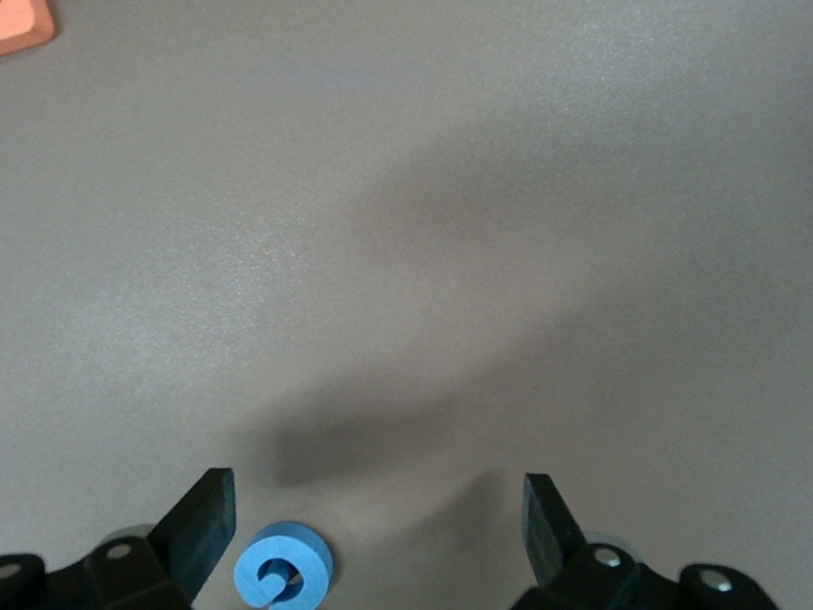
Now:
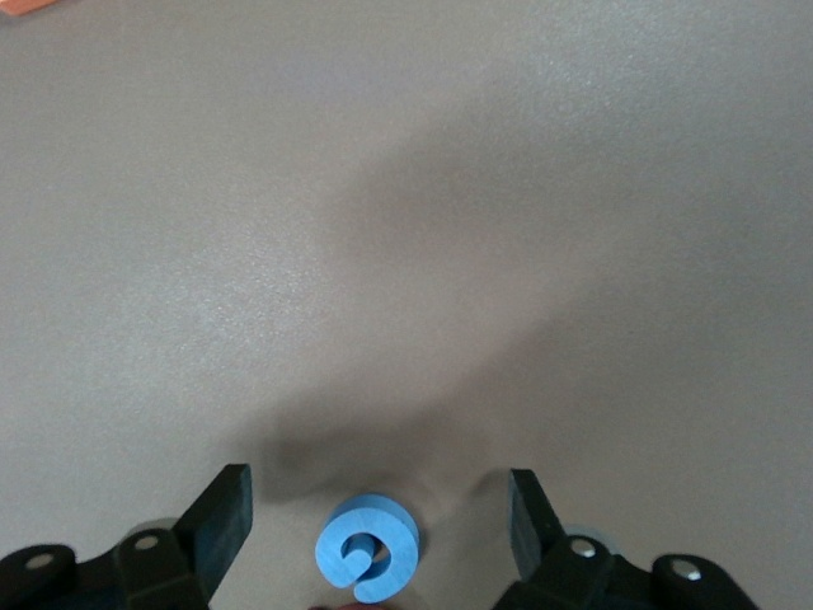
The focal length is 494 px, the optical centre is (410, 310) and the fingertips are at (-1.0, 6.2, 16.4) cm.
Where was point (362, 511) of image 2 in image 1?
[278, 538]
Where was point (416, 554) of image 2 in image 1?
[327, 580]
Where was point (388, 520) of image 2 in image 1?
[301, 548]
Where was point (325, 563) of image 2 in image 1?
[242, 585]
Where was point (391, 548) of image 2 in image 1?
[304, 574]
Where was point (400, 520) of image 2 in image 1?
[313, 549]
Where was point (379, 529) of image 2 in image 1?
[293, 556]
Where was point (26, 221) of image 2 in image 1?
out of view
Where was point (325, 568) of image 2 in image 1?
[242, 589]
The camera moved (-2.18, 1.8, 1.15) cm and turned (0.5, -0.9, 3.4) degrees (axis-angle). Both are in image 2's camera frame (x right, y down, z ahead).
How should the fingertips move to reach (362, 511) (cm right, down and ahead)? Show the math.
Same point in image 1: (278, 538)
Lens distortion: small
Without the rotation = (278, 538) rotated by (-0.5, 0.9, -3.4) degrees = (300, 550)
Parallax in x = 300 - 362 = -62 px
Pixels from centre = 300 - 410 = -110 px
Depth = (focal length * move right - pixels from centre * move ahead) / parallax = (494 * (-2.18) - (-110) * 1.15) / (-62) = (-1076.92 - (-126.5)) / (-62) = -950.42 / (-62) = 15.3 cm
Right of the camera = (x - centre x) * depth / focal length = (362 - 410) * 15.3 / 494 = -1.5 cm
Down from the camera = (y - centre y) * depth / focal length = (511 - 310) * 15.3 / 494 = 6.2 cm
Offset = (right, down, depth) - fingertips = (-1.5, 6.2, 15.3) - (-1.0, 6.2, 16.4) = (-0.5, 0.0, -1.1) cm
Between the fingers? yes
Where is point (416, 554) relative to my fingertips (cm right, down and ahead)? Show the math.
Same point in image 1: (327, 580)
Lens distortion: small
Without the rotation = (327, 580) rotated by (-0.5, 0.9, -3.4) degrees = (351, 589)
Parallax in x = 351 - 416 = -65 px
Pixels from centre = 351 - 410 = -59 px
Depth = (focal length * move right - pixels from centre * move ahead) / parallax = (494 * (-2.18) - (-59) * 1.15) / (-65) = (-1076.92 - (-67.85)) / (-65) = -1009.07 / (-65) = 15.5 cm
Right of the camera = (x - centre x) * depth / focal length = (416 - 410) * 15.5 / 494 = 0.2 cm
Down from the camera = (y - centre y) * depth / focal length = (554 - 310) * 15.5 / 494 = 7.7 cm
Offset = (right, down, depth) - fingertips = (0.2, 7.7, 15.5) - (-1.0, 6.2, 16.4) = (1.2, 1.5, -0.9) cm
Between the fingers? maybe
